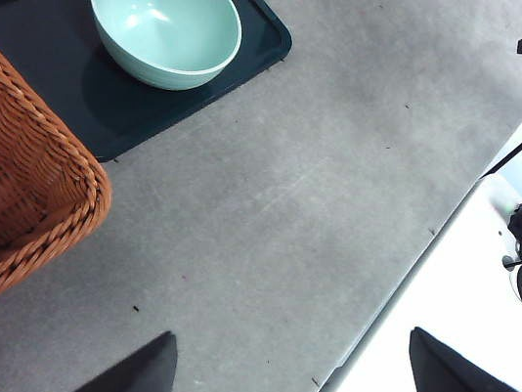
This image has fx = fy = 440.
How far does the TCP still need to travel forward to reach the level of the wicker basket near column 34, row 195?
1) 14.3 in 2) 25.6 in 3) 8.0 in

3)

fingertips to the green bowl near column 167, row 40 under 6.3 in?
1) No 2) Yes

1)

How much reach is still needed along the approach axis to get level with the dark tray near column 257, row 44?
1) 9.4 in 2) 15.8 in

2)

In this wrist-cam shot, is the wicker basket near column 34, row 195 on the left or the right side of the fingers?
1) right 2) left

2)

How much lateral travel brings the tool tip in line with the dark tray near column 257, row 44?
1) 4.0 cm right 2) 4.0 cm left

2)

